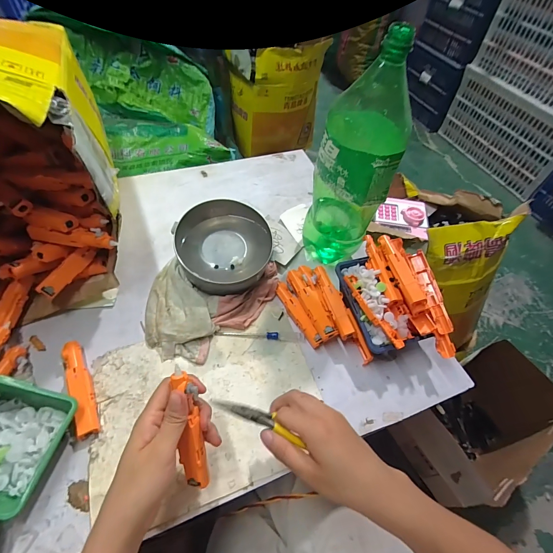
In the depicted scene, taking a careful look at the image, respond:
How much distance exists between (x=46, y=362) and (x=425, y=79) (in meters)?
2.171

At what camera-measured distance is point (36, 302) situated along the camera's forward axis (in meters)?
0.435

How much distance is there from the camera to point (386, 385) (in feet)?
1.382

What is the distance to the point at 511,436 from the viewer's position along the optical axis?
3.141 feet

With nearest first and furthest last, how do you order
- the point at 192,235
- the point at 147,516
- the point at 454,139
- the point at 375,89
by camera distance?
the point at 147,516
the point at 375,89
the point at 192,235
the point at 454,139

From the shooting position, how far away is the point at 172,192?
611mm

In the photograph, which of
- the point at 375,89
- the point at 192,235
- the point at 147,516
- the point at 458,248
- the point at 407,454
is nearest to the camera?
the point at 147,516

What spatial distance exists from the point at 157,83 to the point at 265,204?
57.4cm

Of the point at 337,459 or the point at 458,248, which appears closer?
the point at 337,459

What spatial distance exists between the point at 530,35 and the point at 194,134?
153.3 centimetres

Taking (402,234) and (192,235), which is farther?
(402,234)

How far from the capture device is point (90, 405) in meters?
0.359

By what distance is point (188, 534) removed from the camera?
700 millimetres

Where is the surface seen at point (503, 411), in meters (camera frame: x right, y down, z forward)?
(0.699, 0.416, 0.948)

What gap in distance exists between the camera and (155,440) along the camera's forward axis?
261mm

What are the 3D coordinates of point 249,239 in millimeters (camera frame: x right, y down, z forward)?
(-43, -59, 491)

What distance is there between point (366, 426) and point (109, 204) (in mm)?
413

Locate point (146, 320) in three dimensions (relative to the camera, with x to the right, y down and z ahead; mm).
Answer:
(-189, 64, 445)

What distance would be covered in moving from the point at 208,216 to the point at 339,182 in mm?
204

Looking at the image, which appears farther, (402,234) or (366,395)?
(402,234)

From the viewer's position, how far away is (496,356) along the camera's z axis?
90.7cm

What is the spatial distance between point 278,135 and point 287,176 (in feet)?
1.678

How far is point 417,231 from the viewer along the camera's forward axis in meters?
0.675
